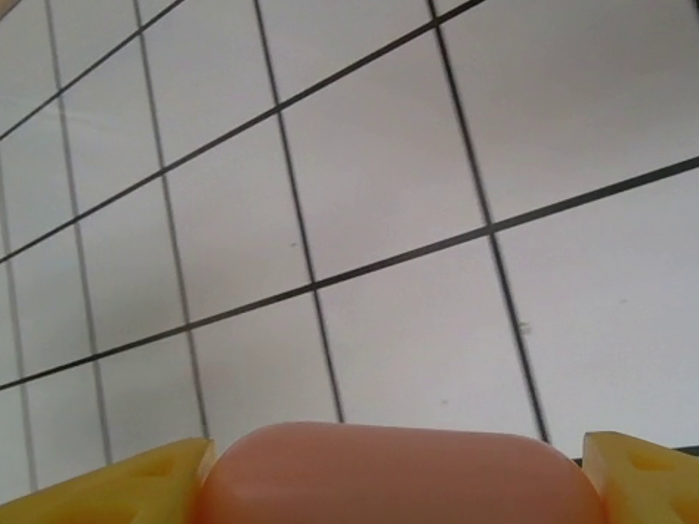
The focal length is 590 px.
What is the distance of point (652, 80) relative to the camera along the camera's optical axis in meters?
0.211

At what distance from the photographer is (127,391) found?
0.391 m

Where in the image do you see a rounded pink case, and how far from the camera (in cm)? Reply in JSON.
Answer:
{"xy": [402, 514], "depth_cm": 7.4}

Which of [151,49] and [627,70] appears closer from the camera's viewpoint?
[627,70]

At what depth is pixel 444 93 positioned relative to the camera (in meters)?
0.262

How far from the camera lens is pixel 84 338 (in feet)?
1.380

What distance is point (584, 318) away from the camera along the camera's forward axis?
22.4cm

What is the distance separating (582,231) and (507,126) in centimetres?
5.6

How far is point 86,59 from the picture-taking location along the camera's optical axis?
429 mm

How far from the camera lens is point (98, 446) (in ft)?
1.343

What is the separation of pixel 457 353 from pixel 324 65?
16.2cm

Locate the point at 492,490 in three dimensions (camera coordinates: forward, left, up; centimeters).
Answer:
(7.5, -1.9, -3.0)

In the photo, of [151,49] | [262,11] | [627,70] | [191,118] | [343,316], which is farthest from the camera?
[151,49]

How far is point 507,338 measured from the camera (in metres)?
0.243

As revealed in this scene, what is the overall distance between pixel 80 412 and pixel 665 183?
397mm

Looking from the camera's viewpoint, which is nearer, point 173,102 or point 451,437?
point 451,437

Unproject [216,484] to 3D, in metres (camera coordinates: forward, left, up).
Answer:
(0.081, 0.018, -0.031)

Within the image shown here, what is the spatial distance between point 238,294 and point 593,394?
19.6 centimetres
